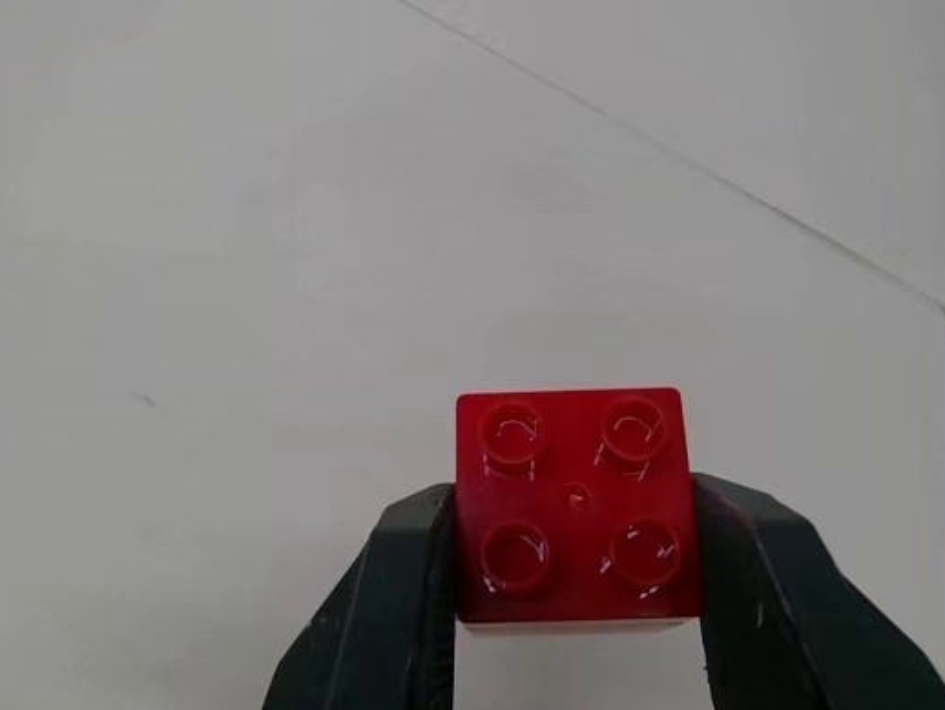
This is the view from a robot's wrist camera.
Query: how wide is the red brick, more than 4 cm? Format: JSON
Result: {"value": false}
